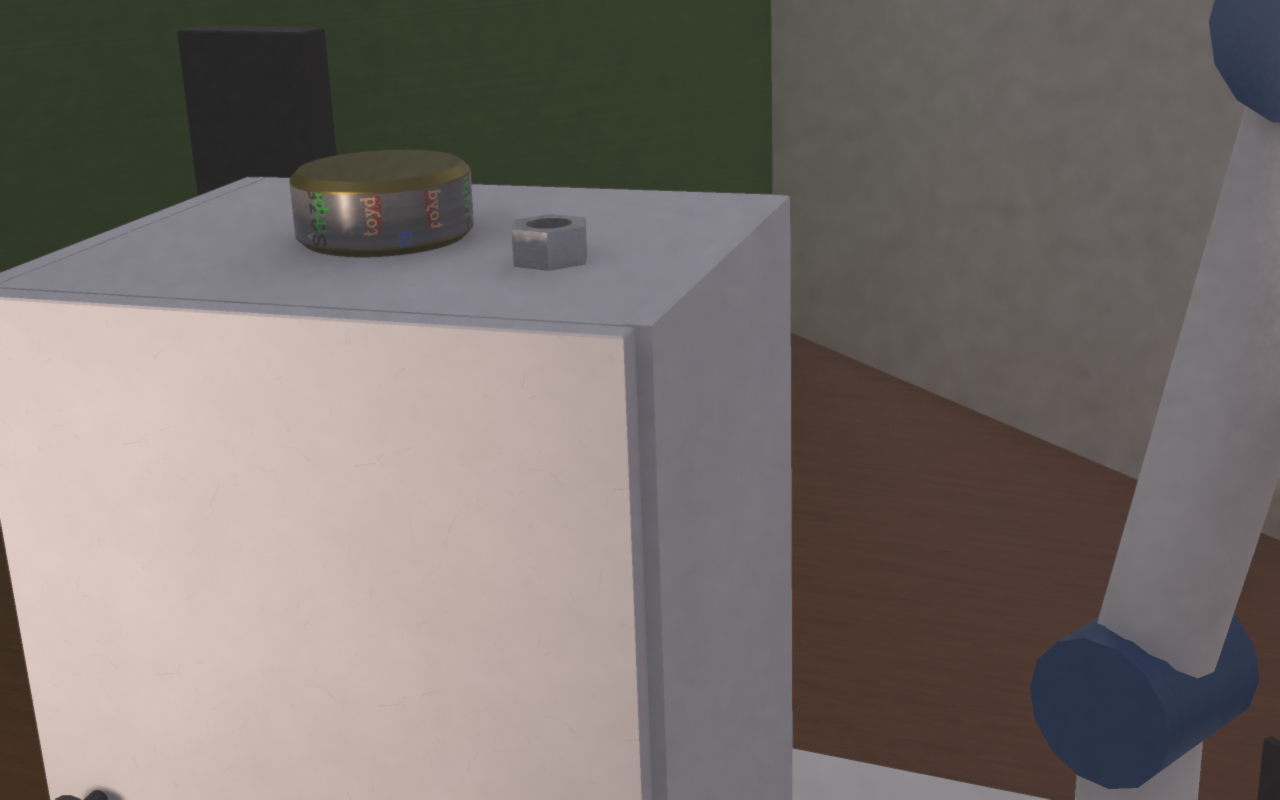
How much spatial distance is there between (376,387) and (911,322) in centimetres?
399.8

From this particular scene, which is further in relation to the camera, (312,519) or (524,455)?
(312,519)

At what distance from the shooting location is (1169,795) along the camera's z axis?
97.8 centimetres

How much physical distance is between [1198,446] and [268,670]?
1.645ft

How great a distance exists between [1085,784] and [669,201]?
457 millimetres

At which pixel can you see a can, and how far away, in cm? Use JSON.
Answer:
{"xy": [382, 203], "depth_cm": 73.7}

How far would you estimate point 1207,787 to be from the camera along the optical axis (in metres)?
2.66

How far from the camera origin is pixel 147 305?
0.68m

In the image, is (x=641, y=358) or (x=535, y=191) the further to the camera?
(x=535, y=191)

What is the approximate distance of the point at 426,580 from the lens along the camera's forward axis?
2.242 feet

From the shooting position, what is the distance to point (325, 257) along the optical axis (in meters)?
0.75

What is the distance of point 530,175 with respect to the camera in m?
4.63

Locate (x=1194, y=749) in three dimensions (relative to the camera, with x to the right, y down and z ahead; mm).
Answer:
(331, 209, 976)

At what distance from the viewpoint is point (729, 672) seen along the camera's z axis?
31.05 inches

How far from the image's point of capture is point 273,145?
3.30 m

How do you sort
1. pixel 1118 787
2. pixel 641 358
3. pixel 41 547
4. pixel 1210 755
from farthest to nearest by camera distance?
pixel 1210 755 → pixel 1118 787 → pixel 41 547 → pixel 641 358

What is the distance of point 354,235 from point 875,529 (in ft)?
9.94

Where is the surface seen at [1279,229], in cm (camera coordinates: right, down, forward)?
(32.0, -8.5, 81.9)
